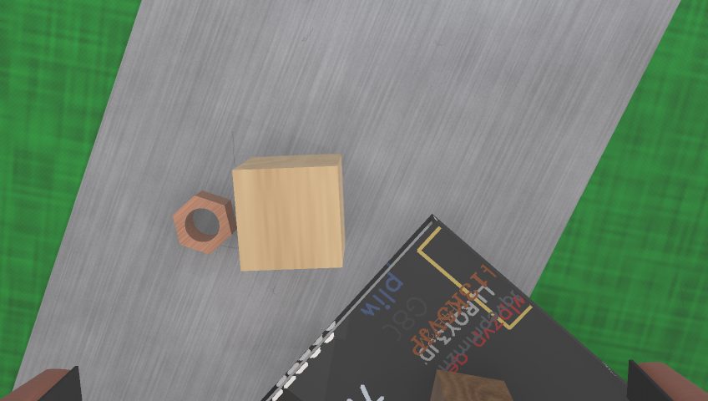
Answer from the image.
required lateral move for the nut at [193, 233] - Left.
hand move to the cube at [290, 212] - 0.030 m left, 0.001 m up and 0.147 m forward.
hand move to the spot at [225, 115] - 0.067 m left, 0.040 m up and 0.190 m forward.
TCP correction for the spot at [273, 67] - 0.043 m left and 0.063 m up.
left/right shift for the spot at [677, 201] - 0.156 m right.
